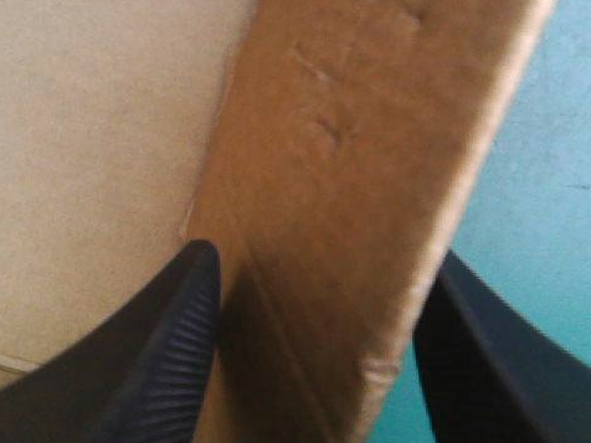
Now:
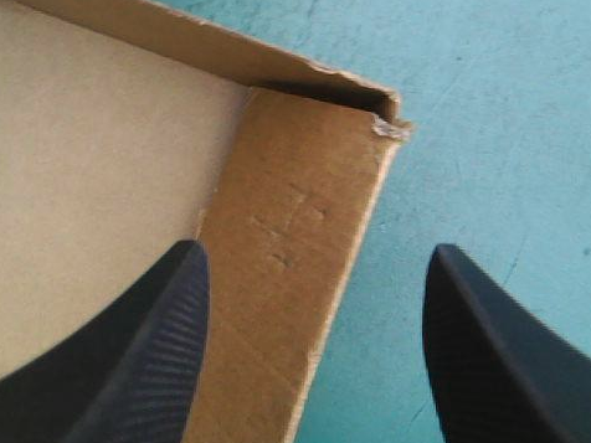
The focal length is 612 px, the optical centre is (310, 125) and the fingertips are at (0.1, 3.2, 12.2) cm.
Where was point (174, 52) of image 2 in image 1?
out of view
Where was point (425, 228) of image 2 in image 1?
[555, 69]
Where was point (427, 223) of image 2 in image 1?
[560, 60]
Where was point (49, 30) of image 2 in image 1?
out of view
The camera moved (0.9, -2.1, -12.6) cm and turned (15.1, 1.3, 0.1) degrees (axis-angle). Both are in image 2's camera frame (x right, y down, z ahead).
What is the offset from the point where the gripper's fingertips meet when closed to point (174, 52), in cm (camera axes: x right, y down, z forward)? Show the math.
In image 1: out of view, so can't triangulate
Depth ≈ 26.6 cm
Right of the camera = (x - centre x) * depth / focal length = (174 - 310) * 26.6 / 612 = -5.9 cm
Down from the camera = (y - centre y) * depth / focal length = (52 - 125) * 26.6 / 612 = -3.2 cm
From the fingertips = (right, down, depth) - fingertips = (-5.9, -3.2, 26.6) - (0.1, 3.2, 12.2) = (-6.0, -6.4, 14.4) cm
Between the fingers? no
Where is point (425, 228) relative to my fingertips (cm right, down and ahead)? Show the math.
In image 1: (555, 69)
Lens distortion: small
With the camera's turn undone = (555, 69) rotated by (-15.1, -1.3, -0.1) degrees = (542, 231)
Parallax in x = 542 - 425 = 117 px
Pixels from centre = 542 - 310 = 232 px
Depth = (focal length * move right - pixels from centre * move ahead) / parallax = (612 * 0.9 - 232 * (-12.6)) / 117 = (550.8 - (-2923.2)) / 117 = 3474 / 117 = 29.7 cm
Right of the camera = (x - centre x) * depth / focal length = (425 - 310) * 29.7 / 612 = 5.6 cm
Down from the camera = (y - centre y) * depth / focal length = (228 - 125) * 29.7 / 612 = 5.0 cm
From the fingertips = (right, down, depth) - fingertips = (5.6, 5.0, 29.7) - (0.1, 3.2, 12.2) = (5.5, 1.8, 17.5) cm
Between the fingers? no
